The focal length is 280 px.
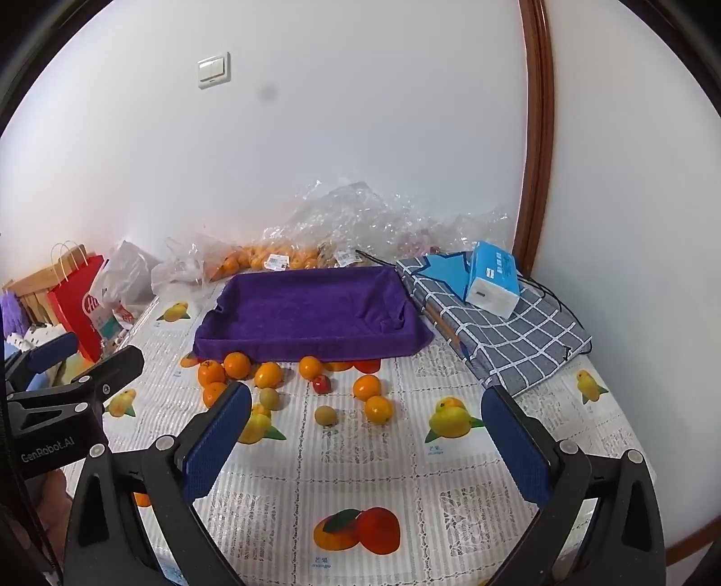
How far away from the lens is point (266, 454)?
269 millimetres

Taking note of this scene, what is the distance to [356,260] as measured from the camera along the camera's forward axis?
587 mm

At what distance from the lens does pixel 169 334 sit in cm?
43.2

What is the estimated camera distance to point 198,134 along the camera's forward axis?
19.75 inches

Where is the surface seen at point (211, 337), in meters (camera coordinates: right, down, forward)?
(-0.242, 0.048, 0.385)

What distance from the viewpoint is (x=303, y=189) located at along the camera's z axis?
61.7cm

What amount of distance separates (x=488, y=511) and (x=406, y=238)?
565 millimetres

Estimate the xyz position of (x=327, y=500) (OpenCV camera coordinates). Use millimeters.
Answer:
(-38, 196, 230)

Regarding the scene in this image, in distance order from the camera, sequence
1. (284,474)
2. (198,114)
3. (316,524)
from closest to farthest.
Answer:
(316,524), (284,474), (198,114)

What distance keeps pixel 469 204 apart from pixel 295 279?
18.54 inches

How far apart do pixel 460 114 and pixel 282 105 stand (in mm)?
421

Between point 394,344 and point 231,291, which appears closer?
point 394,344

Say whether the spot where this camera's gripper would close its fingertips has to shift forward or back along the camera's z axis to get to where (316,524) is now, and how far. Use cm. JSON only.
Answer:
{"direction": "forward", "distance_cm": 7.7}

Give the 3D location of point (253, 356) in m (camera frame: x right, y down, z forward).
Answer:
(-0.163, 0.072, 0.378)

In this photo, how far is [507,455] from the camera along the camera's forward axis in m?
0.082

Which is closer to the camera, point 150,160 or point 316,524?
point 316,524

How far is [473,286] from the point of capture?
1.434ft

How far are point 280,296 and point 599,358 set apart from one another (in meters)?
0.710

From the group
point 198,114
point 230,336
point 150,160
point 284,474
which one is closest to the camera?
point 284,474

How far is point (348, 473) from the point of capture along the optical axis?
25.5cm

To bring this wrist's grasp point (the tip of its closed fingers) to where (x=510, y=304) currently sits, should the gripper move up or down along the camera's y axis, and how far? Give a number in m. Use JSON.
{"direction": "up", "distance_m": 0.042}

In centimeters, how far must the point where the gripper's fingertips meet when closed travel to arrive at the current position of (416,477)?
19.3

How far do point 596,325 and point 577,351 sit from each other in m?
0.215

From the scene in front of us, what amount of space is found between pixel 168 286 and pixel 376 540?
2.257 feet

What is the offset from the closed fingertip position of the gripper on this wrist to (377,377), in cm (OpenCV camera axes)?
(1.3, 5.2, 21.1)

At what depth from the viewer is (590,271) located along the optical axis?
471mm

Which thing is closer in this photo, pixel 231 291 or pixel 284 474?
pixel 284 474
